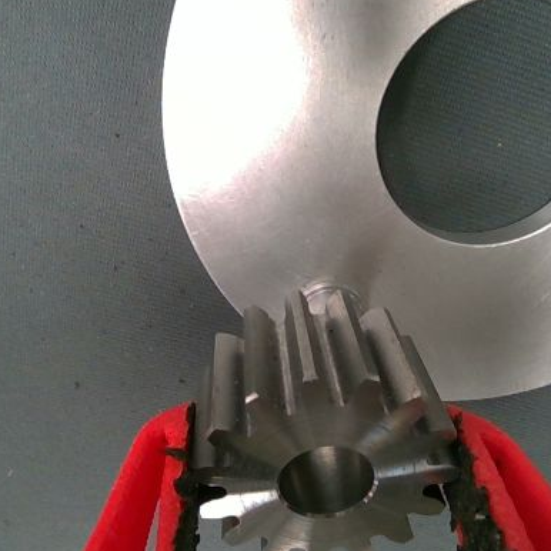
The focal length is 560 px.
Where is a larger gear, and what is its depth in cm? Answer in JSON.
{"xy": [324, 427], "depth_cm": 8.0}
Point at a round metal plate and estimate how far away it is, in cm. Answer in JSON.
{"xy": [290, 40], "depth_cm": 11.0}
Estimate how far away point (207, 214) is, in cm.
12.6
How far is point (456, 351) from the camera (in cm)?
14.2
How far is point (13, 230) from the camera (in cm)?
13.5
